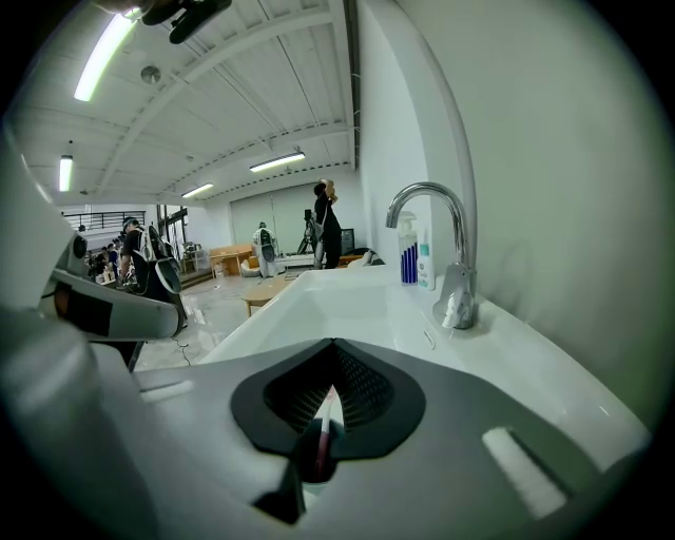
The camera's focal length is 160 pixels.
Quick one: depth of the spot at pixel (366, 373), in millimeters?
74 mm
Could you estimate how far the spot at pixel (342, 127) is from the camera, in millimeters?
2279 mm
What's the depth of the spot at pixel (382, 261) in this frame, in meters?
1.593 m
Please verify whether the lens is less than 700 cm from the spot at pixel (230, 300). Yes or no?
Yes
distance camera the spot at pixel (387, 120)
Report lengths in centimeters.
70.4 cm
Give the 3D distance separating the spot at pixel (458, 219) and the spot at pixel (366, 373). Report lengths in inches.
10.4 in
